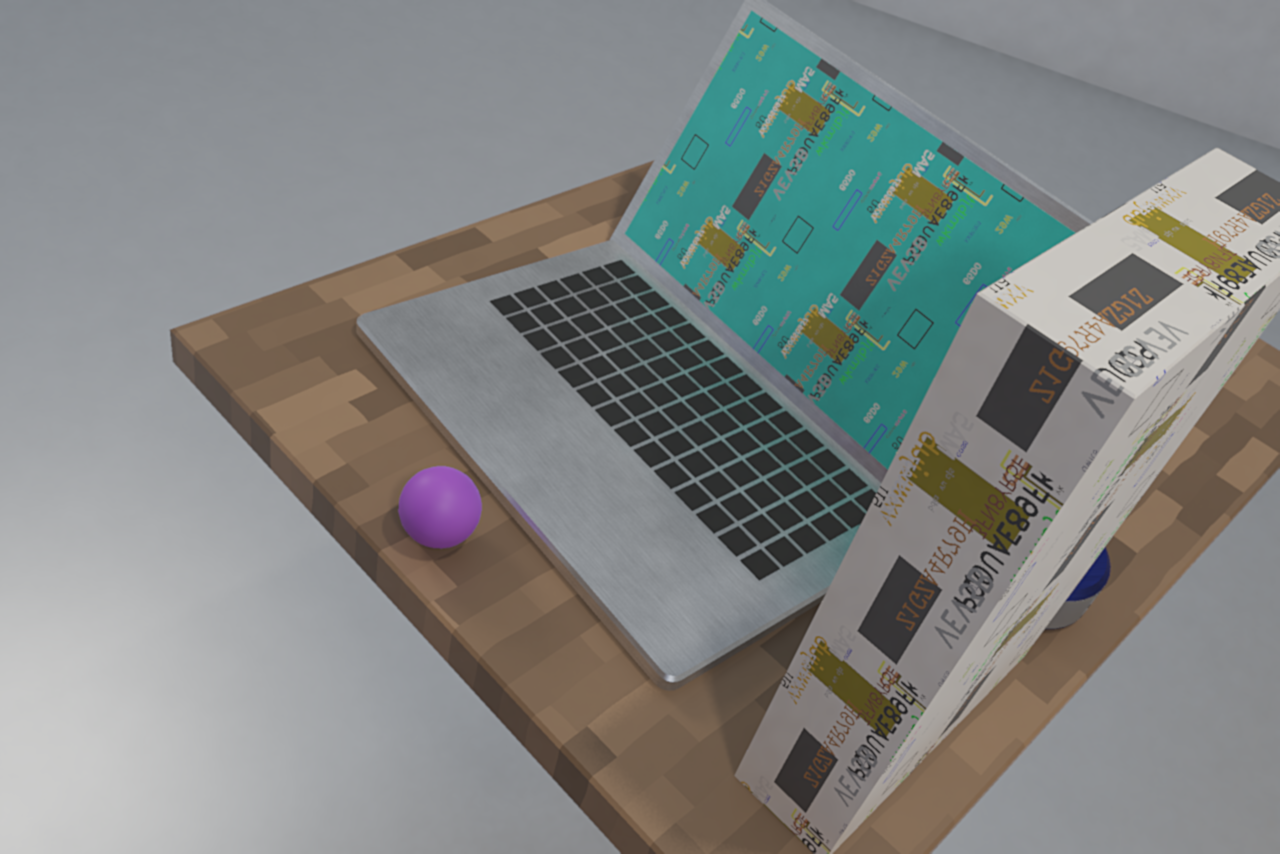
Camera-to-box at column 1016, row 483 range?
a. 76.9 centimetres b. 53.6 centimetres c. 37.4 centimetres d. 110.2 centimetres
Answer: c
What is the true 3D distance from the box at column 1016, row 483 to the laptop at column 726, row 345?
a. 41.0 centimetres b. 12.7 centimetres c. 22.9 centimetres
Answer: a
Would you say the ball at column 440, row 507 or the laptop at column 726, row 345 is farther from the camera?
a. the ball b. the laptop
Answer: b
